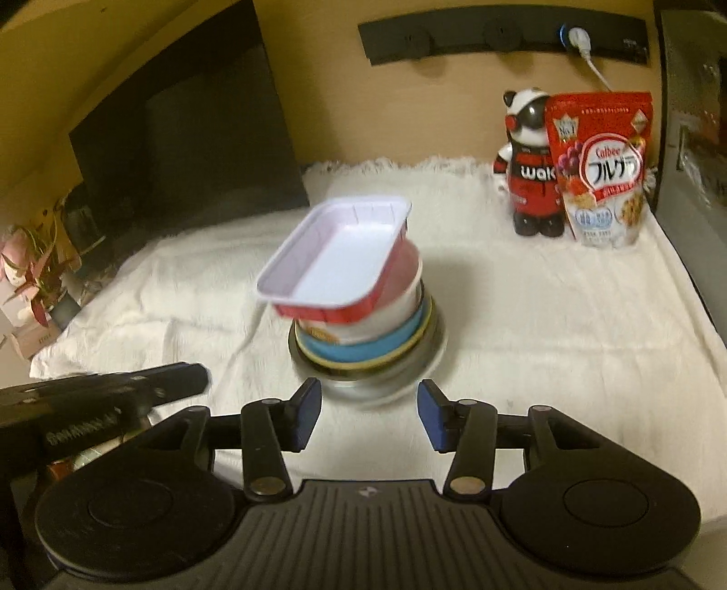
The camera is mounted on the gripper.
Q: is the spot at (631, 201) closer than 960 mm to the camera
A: yes
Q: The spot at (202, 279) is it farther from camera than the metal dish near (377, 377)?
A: yes
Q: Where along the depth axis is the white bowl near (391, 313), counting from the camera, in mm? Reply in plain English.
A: Roughly 307 mm.
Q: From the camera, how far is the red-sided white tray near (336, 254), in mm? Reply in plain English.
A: 367 mm, roughly.
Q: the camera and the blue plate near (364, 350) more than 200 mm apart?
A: yes
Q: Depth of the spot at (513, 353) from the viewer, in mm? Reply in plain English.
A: Estimated at 369 mm.
